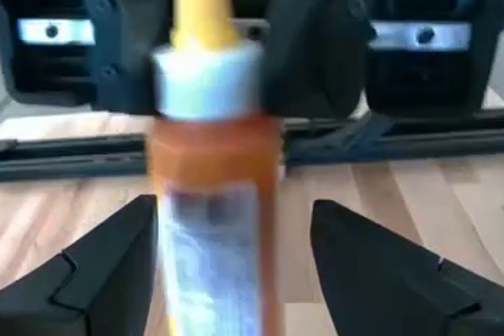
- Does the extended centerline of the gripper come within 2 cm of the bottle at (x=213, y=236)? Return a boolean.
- true
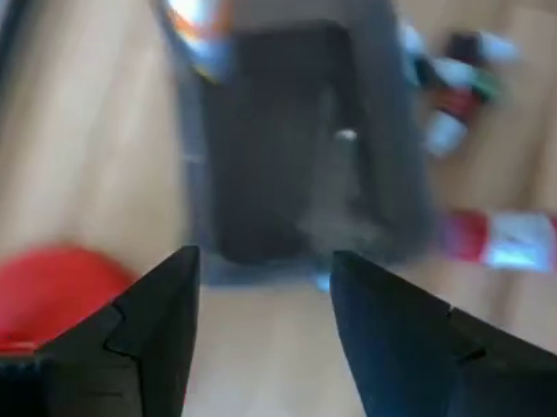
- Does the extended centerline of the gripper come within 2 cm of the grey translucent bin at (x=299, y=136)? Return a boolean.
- false
